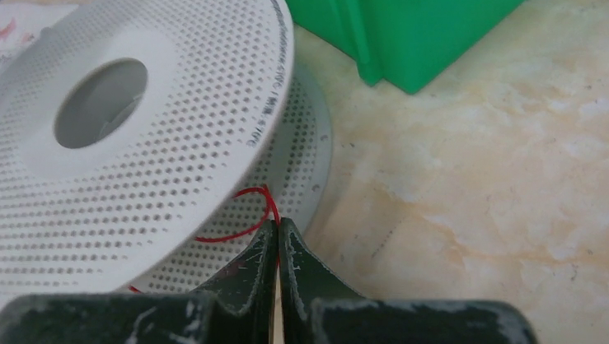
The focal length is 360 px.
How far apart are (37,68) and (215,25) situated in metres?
0.12

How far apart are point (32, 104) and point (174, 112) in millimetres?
99

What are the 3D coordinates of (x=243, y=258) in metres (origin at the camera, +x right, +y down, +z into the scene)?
(-0.017, 0.024, 0.099)

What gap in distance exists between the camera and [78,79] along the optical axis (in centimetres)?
17.9

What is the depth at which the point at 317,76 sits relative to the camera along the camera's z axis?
0.22 m

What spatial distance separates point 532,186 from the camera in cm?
15.3

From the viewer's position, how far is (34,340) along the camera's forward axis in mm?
29

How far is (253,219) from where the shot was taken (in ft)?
0.59

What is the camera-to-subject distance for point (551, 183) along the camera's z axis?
15.2cm

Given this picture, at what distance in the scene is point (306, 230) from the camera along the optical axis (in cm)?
17.4

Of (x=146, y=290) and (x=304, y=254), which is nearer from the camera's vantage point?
(x=304, y=254)

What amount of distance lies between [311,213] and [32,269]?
0.383ft

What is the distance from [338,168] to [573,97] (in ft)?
0.37

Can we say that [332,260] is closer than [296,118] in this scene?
Yes

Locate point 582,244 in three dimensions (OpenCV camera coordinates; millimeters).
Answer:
(105, 27, 138)

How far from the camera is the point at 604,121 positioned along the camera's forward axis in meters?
0.16

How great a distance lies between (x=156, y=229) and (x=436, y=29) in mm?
144

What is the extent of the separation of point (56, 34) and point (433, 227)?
24.0 cm

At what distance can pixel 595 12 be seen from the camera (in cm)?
18.5

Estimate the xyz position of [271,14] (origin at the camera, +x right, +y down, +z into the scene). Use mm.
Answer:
(-14, -68, 153)

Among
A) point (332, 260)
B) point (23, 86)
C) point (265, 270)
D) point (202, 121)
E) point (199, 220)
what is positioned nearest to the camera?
point (265, 270)

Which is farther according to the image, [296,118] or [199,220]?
[296,118]

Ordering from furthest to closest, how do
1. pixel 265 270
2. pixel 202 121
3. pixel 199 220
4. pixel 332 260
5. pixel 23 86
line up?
pixel 23 86 > pixel 332 260 > pixel 202 121 > pixel 199 220 > pixel 265 270
